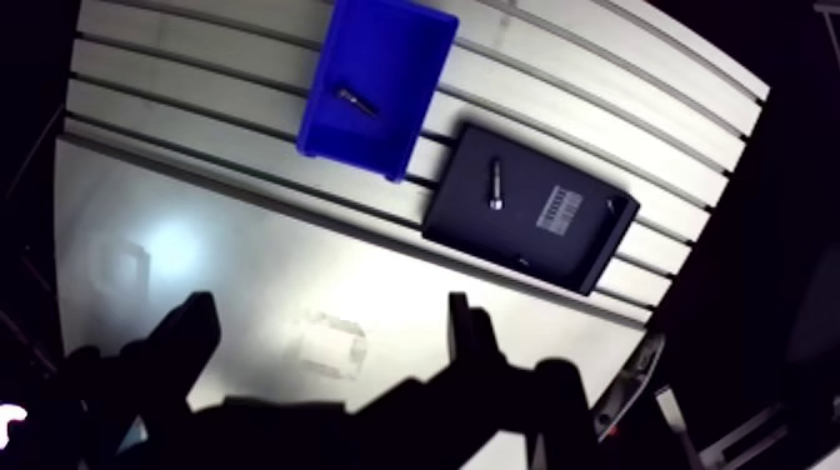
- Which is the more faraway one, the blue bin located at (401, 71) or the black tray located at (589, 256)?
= black tray
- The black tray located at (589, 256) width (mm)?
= 131
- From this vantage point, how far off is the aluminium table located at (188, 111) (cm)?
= 46.7
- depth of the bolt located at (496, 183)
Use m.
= 0.484
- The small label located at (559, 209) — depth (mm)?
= 506
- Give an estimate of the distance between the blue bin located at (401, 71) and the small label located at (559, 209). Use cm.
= 22.2
